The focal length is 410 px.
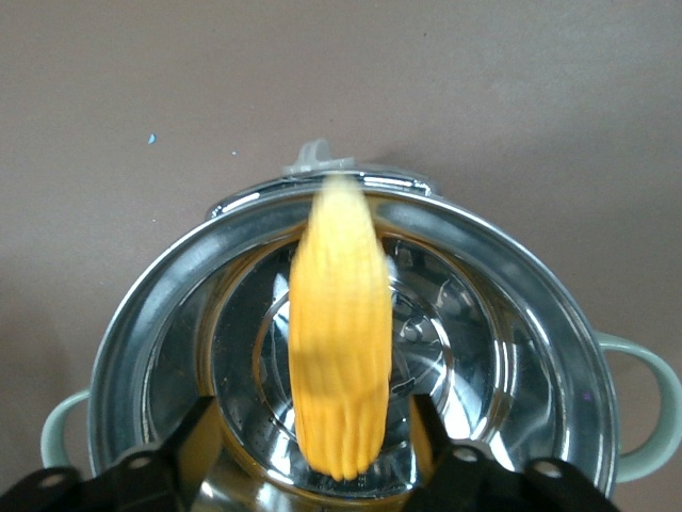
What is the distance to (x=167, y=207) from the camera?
303 millimetres

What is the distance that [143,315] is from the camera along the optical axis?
0.559 feet

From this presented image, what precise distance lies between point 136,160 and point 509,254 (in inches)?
10.51

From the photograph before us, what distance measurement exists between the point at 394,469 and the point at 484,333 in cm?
9.5

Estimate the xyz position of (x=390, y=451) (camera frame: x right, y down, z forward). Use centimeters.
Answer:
(2.6, 10.9, 23.1)

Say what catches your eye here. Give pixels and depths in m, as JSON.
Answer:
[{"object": "corn", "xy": [338, 340], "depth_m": 0.177}]

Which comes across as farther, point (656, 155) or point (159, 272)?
point (656, 155)

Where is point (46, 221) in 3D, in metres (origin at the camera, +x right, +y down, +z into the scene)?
(-0.228, -0.028, 0.314)

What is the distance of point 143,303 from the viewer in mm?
169

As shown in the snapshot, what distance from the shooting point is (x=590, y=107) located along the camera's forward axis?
0.893 ft

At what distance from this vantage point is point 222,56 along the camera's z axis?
0.929 feet

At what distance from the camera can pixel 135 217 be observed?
0.31 metres

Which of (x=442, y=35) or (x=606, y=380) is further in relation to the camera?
(x=442, y=35)

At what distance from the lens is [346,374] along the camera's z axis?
18.2cm

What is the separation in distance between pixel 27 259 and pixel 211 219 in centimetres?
25.2

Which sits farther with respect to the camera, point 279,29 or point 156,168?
point 156,168

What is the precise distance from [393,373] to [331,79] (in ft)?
0.64

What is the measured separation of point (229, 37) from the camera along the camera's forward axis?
0.922ft
